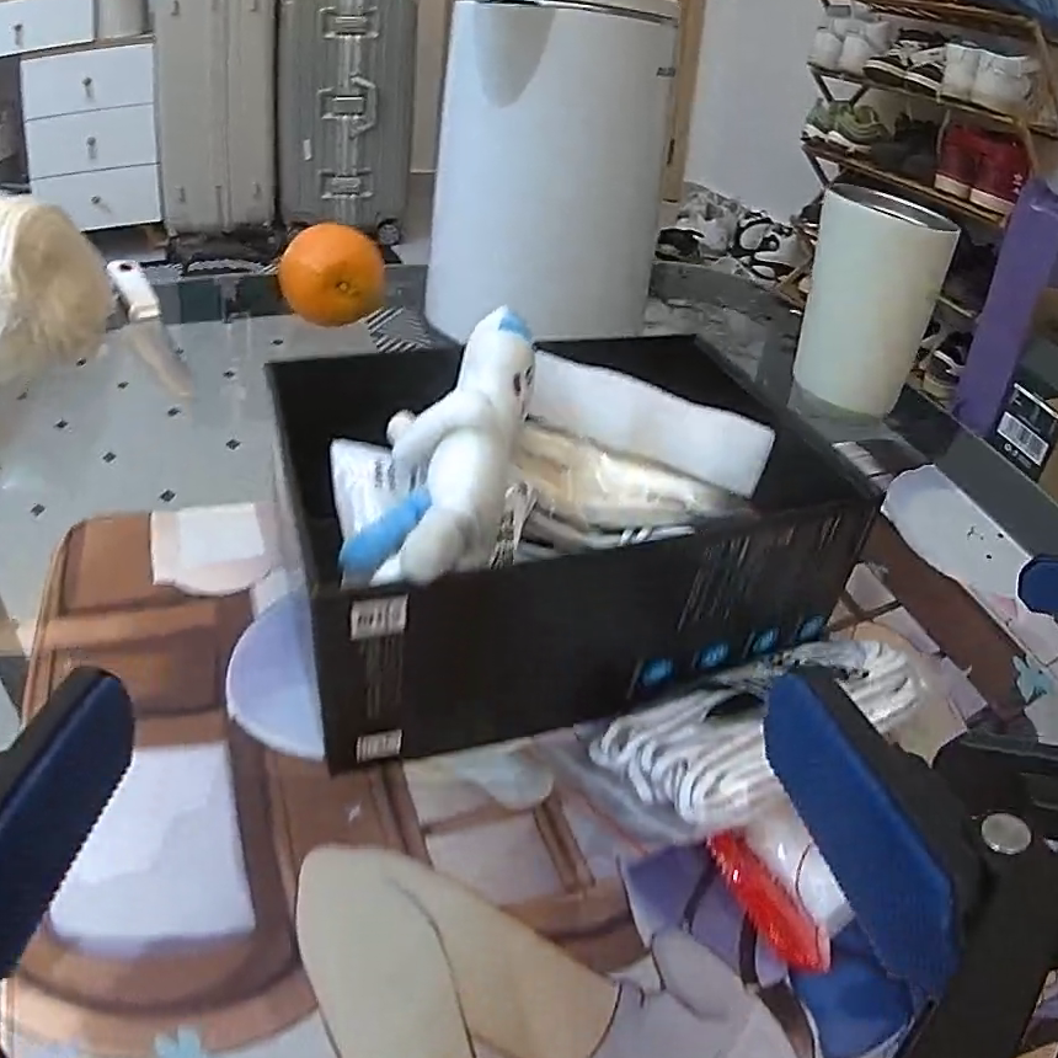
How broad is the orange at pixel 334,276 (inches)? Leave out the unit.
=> 2.5
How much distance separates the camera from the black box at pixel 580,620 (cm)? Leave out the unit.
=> 19.0
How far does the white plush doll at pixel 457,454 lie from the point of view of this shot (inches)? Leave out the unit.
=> 8.0
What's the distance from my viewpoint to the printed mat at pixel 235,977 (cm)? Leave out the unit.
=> 14.6
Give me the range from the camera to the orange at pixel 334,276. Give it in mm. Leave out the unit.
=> 429
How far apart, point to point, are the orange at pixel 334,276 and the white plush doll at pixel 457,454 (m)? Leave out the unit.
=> 0.259
